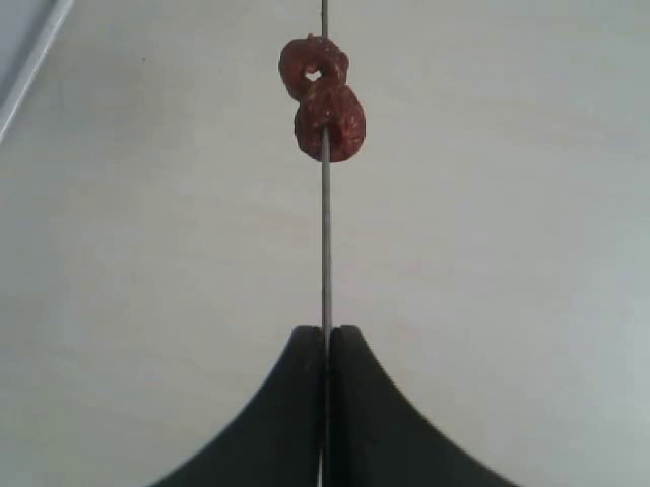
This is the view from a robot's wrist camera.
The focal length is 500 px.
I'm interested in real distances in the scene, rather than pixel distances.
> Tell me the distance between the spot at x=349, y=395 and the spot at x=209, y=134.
Roughly 0.211 meters.
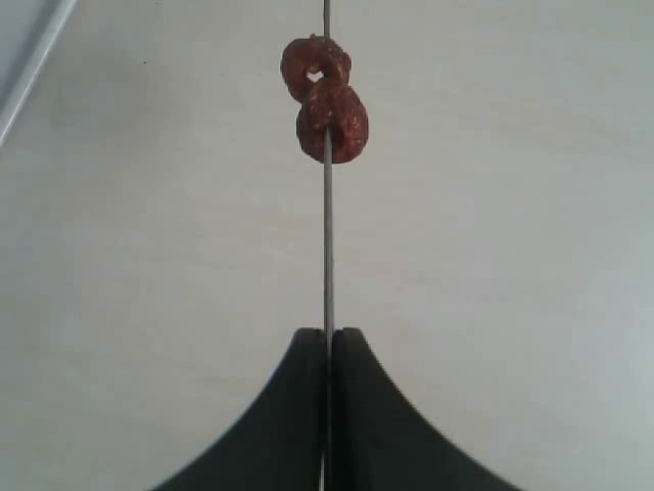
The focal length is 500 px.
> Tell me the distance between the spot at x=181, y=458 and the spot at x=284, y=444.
Roughly 0.209 meters.
